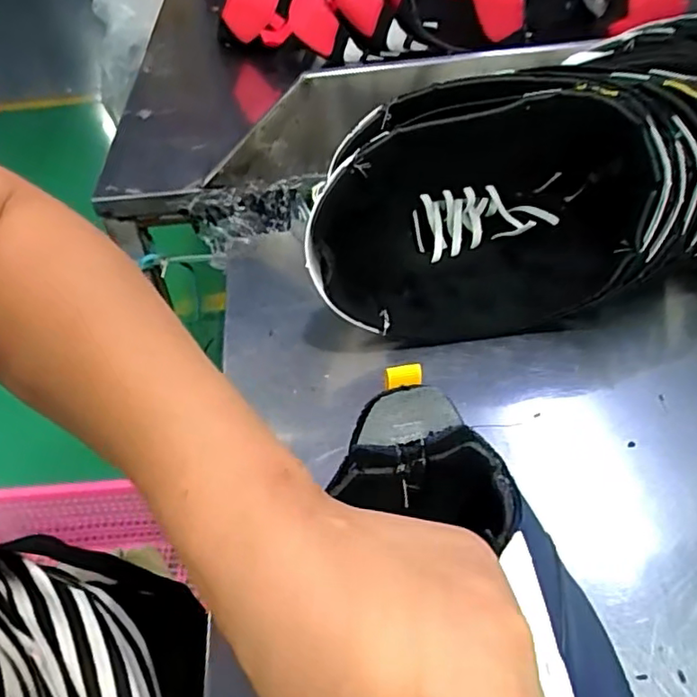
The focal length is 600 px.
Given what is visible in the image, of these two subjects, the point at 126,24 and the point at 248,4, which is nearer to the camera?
the point at 248,4

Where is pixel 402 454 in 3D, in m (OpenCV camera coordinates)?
(0.025, 0.049, 0.277)

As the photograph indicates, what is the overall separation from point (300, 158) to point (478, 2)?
0.966 feet

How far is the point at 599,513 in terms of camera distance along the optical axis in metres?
0.549

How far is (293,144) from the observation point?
1.733ft

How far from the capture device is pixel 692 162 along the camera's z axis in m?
0.374

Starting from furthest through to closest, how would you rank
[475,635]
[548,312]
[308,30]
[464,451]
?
1. [308,30]
2. [548,312]
3. [464,451]
4. [475,635]

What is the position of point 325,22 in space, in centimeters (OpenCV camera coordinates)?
(-2.7, -37.7, 70.2)

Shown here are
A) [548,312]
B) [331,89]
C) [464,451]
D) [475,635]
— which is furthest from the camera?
[331,89]

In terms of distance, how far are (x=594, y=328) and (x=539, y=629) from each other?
0.256 metres

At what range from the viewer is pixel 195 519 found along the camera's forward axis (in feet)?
0.582

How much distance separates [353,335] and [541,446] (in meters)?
0.220

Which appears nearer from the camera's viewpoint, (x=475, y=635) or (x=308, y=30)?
(x=475, y=635)

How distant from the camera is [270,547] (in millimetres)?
172

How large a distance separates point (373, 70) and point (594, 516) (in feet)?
1.412

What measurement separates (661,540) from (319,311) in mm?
386

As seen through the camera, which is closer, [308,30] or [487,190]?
[487,190]

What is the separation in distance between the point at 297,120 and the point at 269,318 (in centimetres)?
18.3

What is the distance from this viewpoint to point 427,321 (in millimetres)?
408

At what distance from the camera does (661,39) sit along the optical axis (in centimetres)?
41.6

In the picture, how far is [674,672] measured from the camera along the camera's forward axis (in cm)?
53.7

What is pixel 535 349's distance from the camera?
0.420 meters

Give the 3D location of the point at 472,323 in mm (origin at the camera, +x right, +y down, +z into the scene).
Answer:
(85, -17, 413)
